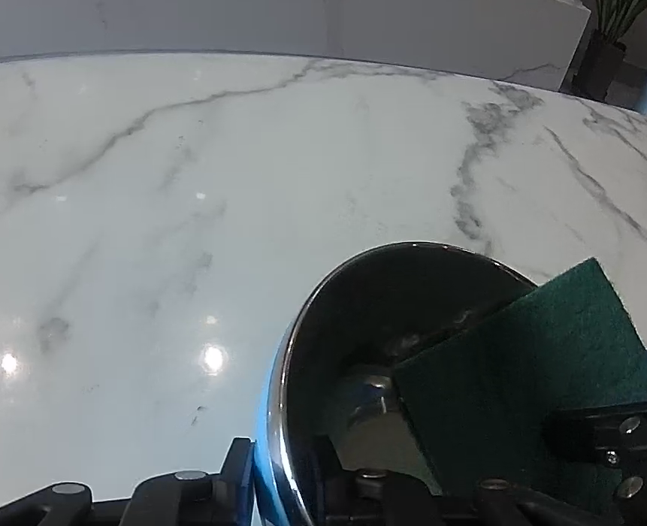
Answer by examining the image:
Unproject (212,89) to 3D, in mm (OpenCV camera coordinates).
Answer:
(-79, -128, 393)

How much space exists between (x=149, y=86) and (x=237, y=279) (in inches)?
7.92

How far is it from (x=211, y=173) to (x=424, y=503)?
262 mm

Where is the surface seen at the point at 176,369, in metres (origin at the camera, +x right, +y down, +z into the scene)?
(-0.061, 0.044, 0.224)

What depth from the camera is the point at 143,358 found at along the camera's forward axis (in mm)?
224

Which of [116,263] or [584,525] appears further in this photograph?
[116,263]

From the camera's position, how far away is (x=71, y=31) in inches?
47.89

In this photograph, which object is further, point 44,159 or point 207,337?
point 44,159

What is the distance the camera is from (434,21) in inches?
55.23

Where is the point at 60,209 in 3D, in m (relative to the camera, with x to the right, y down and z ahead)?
(-0.140, -0.031, 0.278)

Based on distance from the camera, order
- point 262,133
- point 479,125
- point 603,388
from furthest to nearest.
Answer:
point 479,125 > point 262,133 > point 603,388

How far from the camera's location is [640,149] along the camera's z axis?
19.49 inches

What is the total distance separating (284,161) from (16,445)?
0.740 feet

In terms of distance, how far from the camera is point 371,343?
0.177m

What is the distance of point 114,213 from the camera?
283 millimetres

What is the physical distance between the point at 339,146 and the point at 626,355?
0.243 meters

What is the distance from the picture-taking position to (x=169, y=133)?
34.3cm

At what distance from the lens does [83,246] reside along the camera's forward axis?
10.33 inches

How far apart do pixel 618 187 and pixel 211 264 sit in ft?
1.128

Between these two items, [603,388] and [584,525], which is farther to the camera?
[603,388]

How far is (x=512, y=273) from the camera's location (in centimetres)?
18.2

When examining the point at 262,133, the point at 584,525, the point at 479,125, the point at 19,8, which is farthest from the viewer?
the point at 19,8

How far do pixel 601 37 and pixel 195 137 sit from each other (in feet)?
5.565
